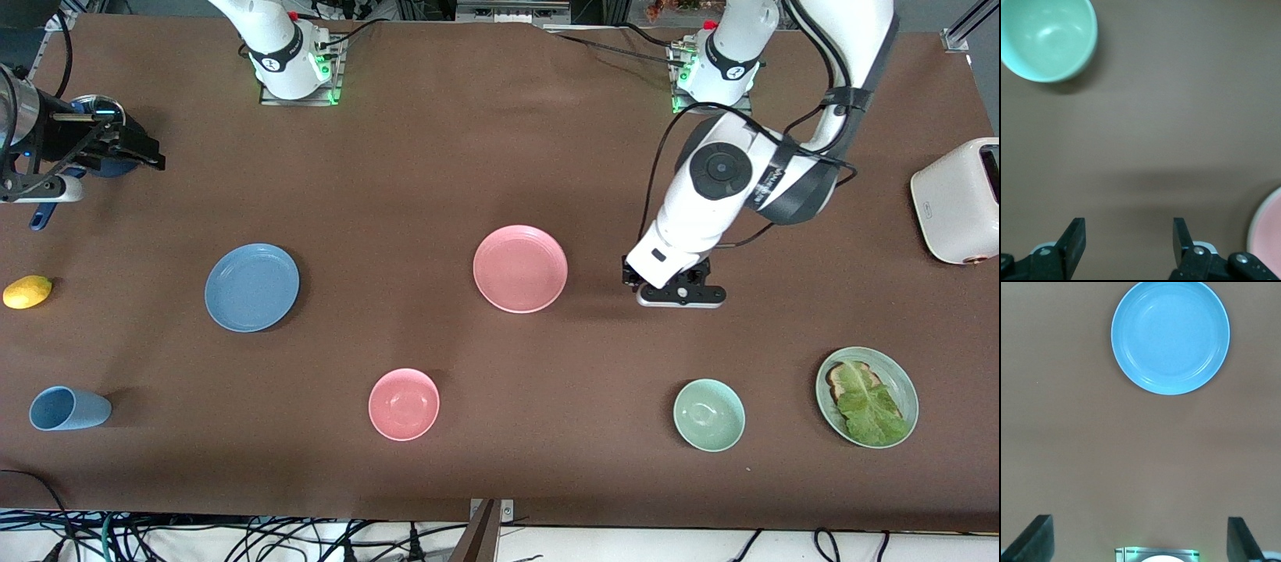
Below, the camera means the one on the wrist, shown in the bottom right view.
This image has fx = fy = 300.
To point right at the light blue plate at (1170, 333), the image-frame shift for the gripper is up.
To be level with the light blue plate at (1170, 333), the gripper must still advance 370 millimeters.
